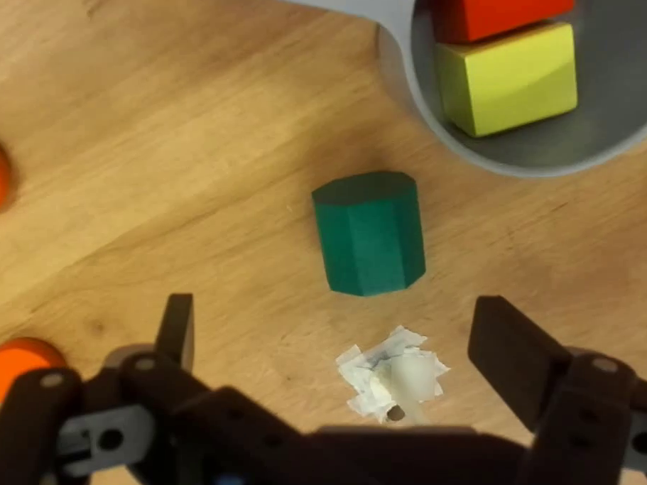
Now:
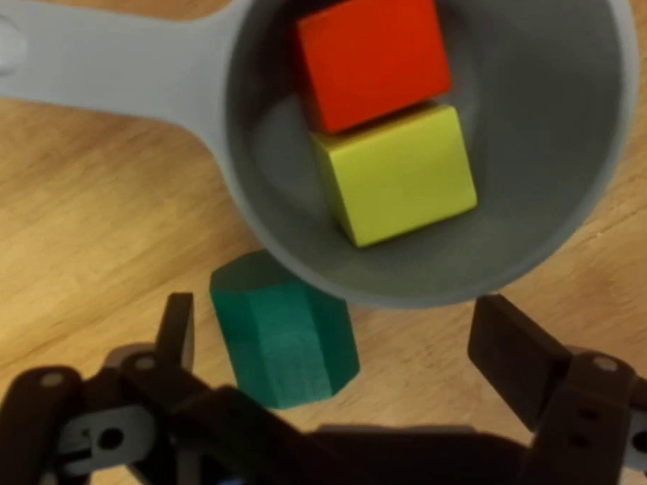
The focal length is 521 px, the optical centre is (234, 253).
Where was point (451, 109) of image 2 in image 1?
[568, 26]
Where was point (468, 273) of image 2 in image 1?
[574, 152]
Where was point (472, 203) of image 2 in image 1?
[573, 105]
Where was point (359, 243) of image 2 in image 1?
[477, 133]
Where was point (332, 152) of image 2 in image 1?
[466, 57]
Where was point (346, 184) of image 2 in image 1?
[476, 83]
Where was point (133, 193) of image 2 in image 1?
[282, 92]
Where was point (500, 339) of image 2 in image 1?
on the gripper
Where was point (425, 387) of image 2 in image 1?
[502, 267]
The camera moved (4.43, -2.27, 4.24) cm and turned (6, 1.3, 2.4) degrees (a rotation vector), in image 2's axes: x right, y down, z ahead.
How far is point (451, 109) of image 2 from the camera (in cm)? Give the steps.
Same point in image 1: (568, 26)
Lens distortion: small
Corrected for the turn = (568, 26) rotated by (-6, -1.3, -2.4) degrees = (531, 78)
Disparity in x = 531 - 451 = 80 px
Pixels from centre = 531 - 234 = 297 px
Depth = (focal length * move right - pixels from centre * move ahead) / disparity = (521 * 4.43 - 297 * 4.24) / 80 = (2308.03 - 1259.28) / 80 = 1048.75 / 80 = 13.1 cm
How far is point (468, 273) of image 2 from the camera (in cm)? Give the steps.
Same point in image 1: (574, 152)
Lens distortion: small
Corrected for the turn = (574, 152) rotated by (-6, -1.3, -2.4) degrees = (549, 195)
Disparity in x = 549 - 468 = 81 px
Pixels from centre = 549 - 234 = 315 px
Depth = (focal length * move right - pixels from centre * move ahead) / disparity = (521 * 4.43 - 315 * 4.24) / 81 = (2308.03 - 1335.6) / 81 = 972.43 / 81 = 12.0 cm
